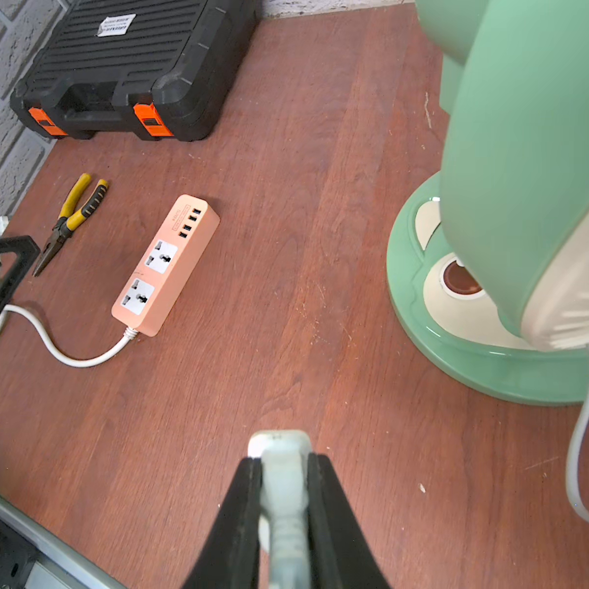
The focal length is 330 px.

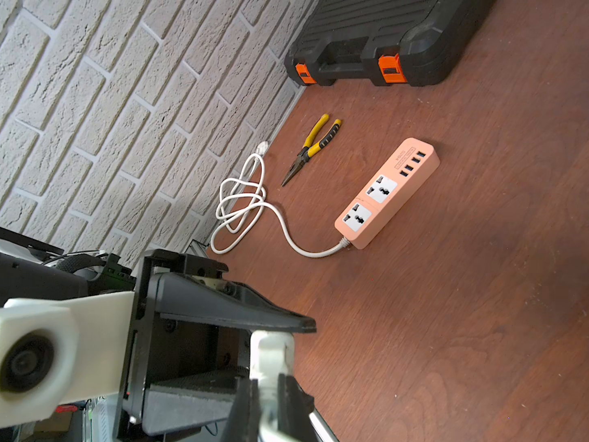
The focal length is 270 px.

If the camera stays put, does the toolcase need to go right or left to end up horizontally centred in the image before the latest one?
Right.

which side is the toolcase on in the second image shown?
Right.

